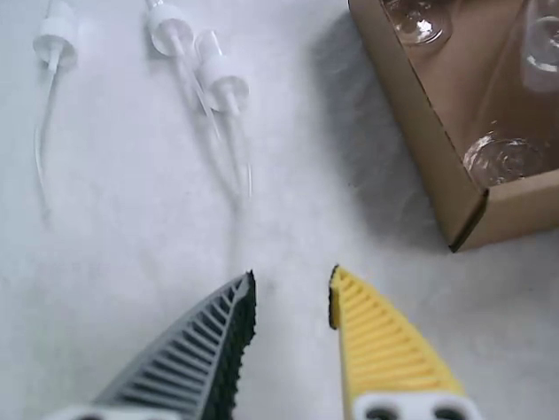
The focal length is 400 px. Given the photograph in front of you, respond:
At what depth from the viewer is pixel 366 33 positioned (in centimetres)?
20.2

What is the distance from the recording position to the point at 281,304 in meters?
0.171

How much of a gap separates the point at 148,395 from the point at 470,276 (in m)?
0.133

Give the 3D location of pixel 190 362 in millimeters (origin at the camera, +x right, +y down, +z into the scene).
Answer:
(-21, 36, 95)

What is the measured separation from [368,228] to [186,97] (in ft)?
0.388

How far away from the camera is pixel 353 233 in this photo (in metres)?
0.178

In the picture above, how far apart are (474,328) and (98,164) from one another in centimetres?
18.9

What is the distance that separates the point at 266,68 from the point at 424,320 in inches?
5.75

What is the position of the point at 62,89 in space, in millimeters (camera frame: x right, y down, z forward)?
(-122, -68, 226)

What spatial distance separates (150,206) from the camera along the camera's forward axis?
0.194 meters

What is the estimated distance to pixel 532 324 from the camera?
0.158 meters

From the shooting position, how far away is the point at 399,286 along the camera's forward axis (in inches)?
6.61

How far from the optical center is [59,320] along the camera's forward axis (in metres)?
0.179

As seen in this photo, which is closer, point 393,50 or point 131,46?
point 393,50

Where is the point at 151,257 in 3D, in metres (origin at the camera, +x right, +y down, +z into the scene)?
(-0.059, 0.022, 0.184)

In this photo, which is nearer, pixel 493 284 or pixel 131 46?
pixel 493 284

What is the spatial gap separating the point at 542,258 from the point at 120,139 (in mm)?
203

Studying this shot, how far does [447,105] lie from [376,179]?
0.165 ft

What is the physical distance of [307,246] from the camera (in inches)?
7.00

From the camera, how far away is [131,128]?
0.693 ft
